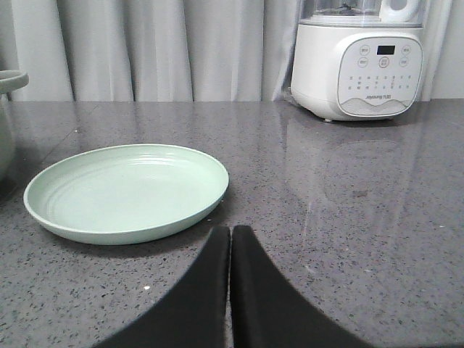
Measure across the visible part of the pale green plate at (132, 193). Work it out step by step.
Actual span ~ 18.3 cm
Edge pixels: (25, 203), (227, 186)
Span in pixels = sqrt((227 - 25)**2 + (203 - 186)**2) = 203 px
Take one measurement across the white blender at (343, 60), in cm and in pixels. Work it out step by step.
Actual span ~ 22.1 cm
Edge pixels: (294, 60), (422, 60)
Span in pixels = 422 - 294 = 128 px
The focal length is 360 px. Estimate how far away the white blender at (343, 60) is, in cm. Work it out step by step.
Depth = focal length * actual span / span in pixels = 360 * 22.1 / 128 = 62.2 cm
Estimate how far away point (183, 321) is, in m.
0.07
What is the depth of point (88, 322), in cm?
23.7
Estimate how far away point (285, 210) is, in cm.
37.3
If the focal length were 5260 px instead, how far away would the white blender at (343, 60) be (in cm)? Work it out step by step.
Depth = focal length * actual span / span in pixels = 5260 * 22.1 / 128 = 908.2 cm
